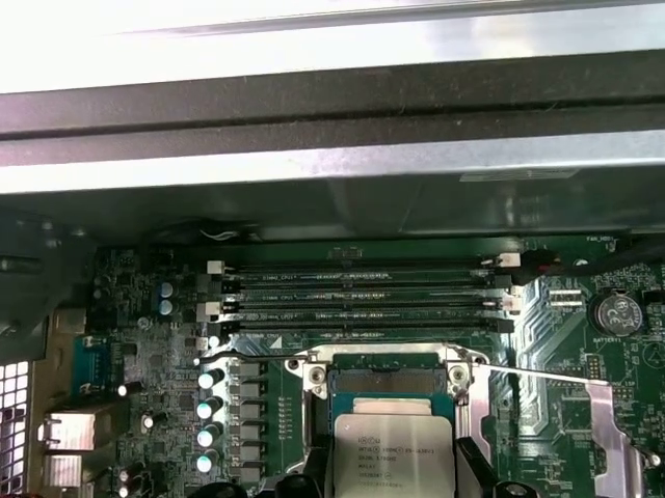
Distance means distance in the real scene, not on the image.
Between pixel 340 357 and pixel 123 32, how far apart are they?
0.811 feet

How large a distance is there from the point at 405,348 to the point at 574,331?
0.084 metres

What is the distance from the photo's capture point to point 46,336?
0.195m

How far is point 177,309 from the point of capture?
221mm

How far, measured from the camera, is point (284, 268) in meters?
0.217

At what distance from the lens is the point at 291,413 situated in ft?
0.691

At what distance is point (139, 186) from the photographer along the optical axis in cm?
7.2

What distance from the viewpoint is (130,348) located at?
0.220m

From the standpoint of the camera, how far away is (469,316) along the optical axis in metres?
0.206

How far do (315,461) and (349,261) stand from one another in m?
0.111

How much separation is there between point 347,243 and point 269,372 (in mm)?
79

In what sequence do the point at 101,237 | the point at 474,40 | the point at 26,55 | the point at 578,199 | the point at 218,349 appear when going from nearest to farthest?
the point at 578,199, the point at 101,237, the point at 218,349, the point at 474,40, the point at 26,55

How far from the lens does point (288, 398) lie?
8.33 inches

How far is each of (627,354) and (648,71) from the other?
0.604ft

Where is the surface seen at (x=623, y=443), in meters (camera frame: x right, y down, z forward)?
(0.106, 0.069, 0.148)

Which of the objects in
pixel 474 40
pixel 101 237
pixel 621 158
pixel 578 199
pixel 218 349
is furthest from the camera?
pixel 474 40

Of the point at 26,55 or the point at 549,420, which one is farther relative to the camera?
the point at 26,55

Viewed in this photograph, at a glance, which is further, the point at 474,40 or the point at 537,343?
the point at 474,40

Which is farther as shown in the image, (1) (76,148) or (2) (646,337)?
(2) (646,337)

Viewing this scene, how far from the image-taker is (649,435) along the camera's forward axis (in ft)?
0.643

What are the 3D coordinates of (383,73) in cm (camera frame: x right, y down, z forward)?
(0.8, -3.0, 6.8)

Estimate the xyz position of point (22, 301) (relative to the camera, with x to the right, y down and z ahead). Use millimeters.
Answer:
(-121, 18, 158)

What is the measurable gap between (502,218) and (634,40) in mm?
157
